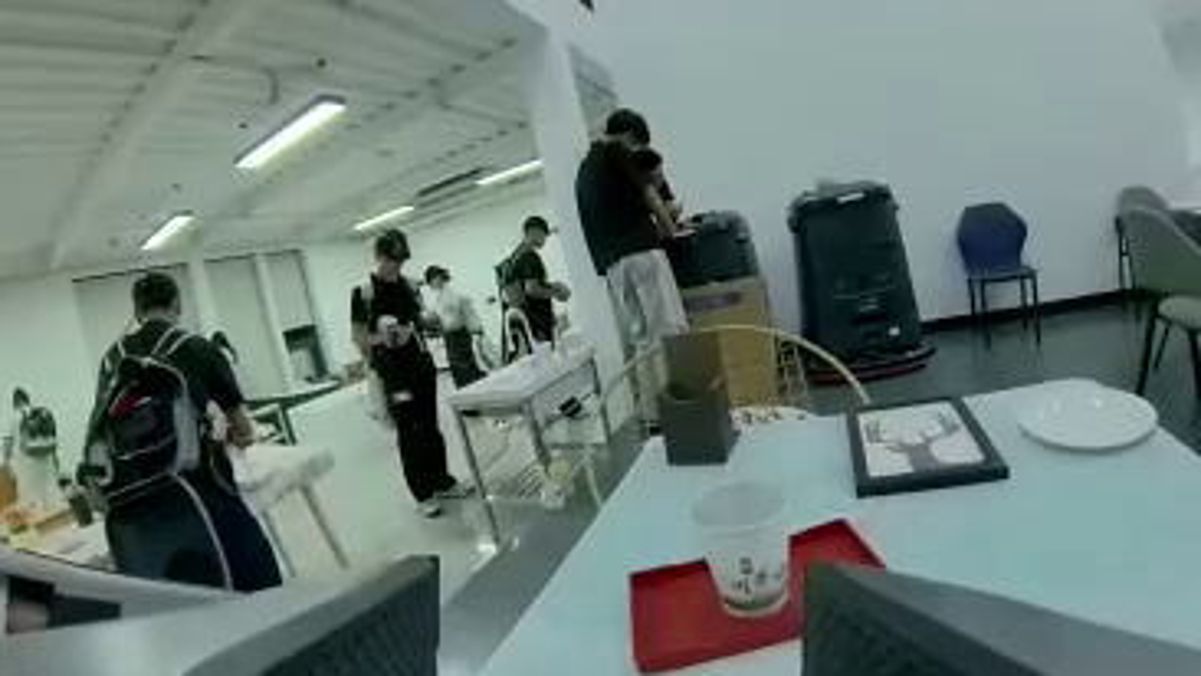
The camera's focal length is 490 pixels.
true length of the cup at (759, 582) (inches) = 4.0
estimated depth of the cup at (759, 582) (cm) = 32.0
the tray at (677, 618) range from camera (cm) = 35.2
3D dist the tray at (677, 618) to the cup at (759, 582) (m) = 0.077
